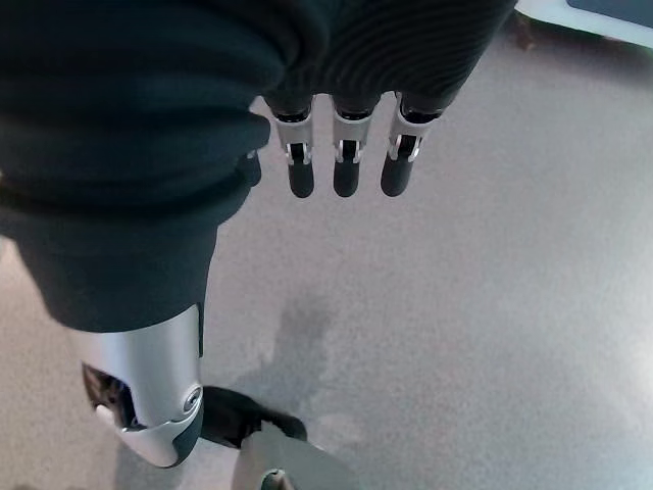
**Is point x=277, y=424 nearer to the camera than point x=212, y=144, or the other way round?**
Point x=212, y=144

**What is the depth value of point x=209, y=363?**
507 mm

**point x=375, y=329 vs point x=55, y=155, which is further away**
Point x=375, y=329

